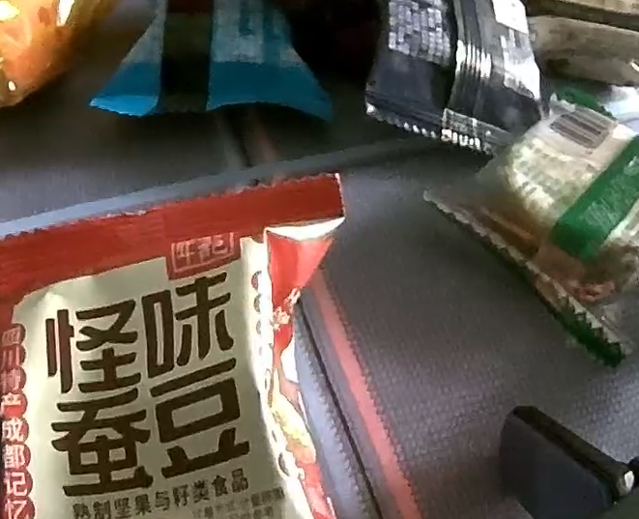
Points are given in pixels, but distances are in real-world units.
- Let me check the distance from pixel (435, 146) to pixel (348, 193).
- 35 millimetres
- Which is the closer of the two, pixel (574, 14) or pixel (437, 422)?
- pixel (437, 422)
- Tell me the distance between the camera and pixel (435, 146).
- 217 millimetres
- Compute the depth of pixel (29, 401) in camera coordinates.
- 128 millimetres
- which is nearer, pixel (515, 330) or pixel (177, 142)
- pixel (515, 330)
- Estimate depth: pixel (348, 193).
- 202 millimetres
